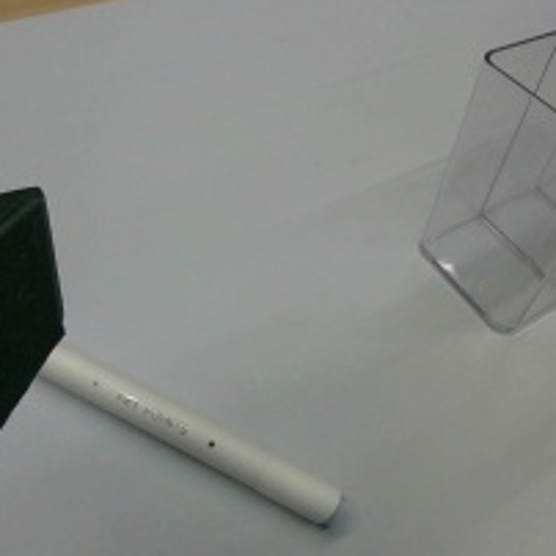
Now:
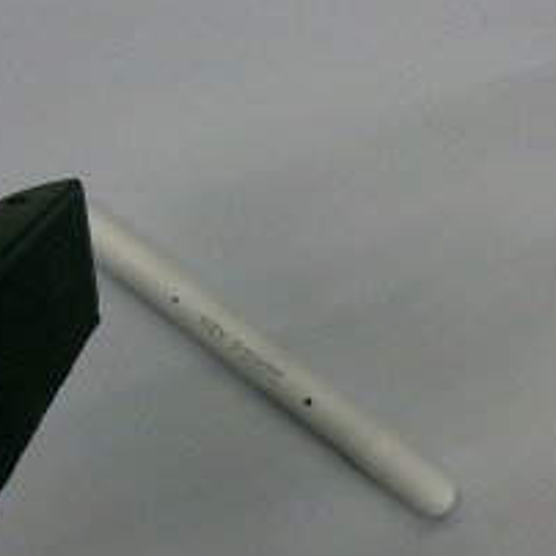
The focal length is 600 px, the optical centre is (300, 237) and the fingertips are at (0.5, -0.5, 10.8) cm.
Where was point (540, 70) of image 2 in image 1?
[361, 192]
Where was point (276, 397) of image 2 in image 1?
[185, 448]
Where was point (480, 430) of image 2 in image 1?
[356, 451]
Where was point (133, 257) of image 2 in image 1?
[59, 358]
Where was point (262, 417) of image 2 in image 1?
[177, 469]
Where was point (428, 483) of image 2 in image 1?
[315, 491]
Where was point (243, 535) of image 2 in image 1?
out of view
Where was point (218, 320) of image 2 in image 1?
[132, 396]
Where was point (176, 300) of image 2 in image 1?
[96, 384]
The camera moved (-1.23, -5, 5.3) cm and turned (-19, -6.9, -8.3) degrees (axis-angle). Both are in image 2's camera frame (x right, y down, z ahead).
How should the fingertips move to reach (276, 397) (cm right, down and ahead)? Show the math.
Same point in image 1: (185, 448)
Lens distortion: small
Corrected for the turn = (185, 448) rotated by (19, 6.9, 8.3) degrees = (250, 228)
Shift in y = 228 - 397 = -169 px
Pixels from centre = 228 - 237 = -9 px
Depth = (focal length × move down - pixels from centre × move ahead) / shift = (600 × (-5) - (-9) × 5.3) / (-169) = (-3000 - (-47.7)) / (-169) = -2952.3 / (-169) = 17.5 cm
Right of the camera = (x - centre x) × depth / focal length = (276 - 300) × 17.5 / 600 = -0.7 cm
Down from the camera = (y - centre y) × depth / focal length = (397 - 237) × 17.5 / 600 = 4.7 cm
From the fingertips = (right, down, depth) - fingertips = (-0.7, 4.7, 17.5) - (0.5, -0.5, 10.8) = (-1.2, 5.2, 6.7) cm
Between the fingers? no
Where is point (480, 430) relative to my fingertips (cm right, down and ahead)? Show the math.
Same point in image 1: (356, 451)
Lens distortion: small
Corrected for the turn = (356, 451) rotated by (19, 6.9, 8.3) degrees = (409, 256)
Shift in y = 256 - 430 = -174 px
Pixels from centre = 256 - 237 = 19 px
Depth = (focal length × move down - pixels from centre × move ahead) / shift = (600 × (-5) - 19 × 5.3) / (-174) = (-3000 - 100.7) / (-174) = -3100.7 / (-174) = 17.8 cm
Right of the camera = (x - centre x) × depth / focal length = (480 - 300) × 17.8 / 600 = 5.3 cm
Down from the camera = (y - centre y) × depth / focal length = (430 - 237) × 17.8 / 600 = 5.7 cm
From the fingertips = (right, down, depth) - fingertips = (5.3, 5.7, 17.8) - (0.5, -0.5, 10.8) = (4.8, 6.2, 7.0) cm
Between the fingers? no
